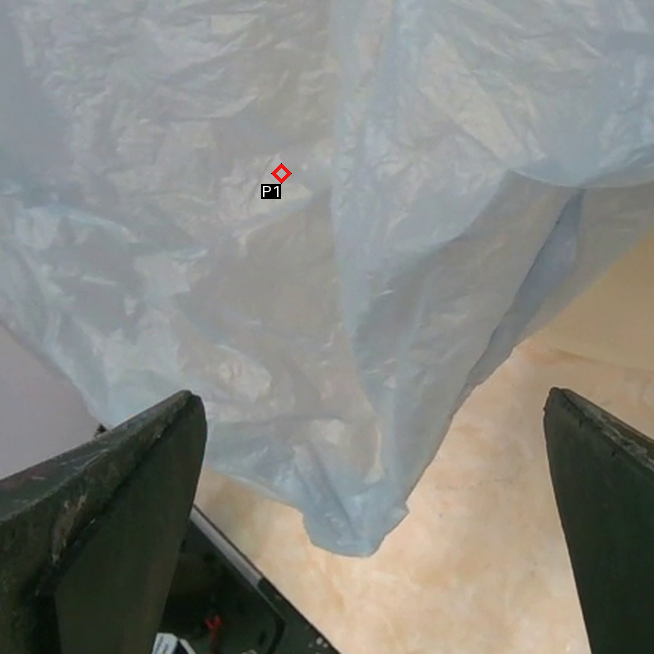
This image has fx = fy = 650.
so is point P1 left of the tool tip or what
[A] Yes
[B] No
A
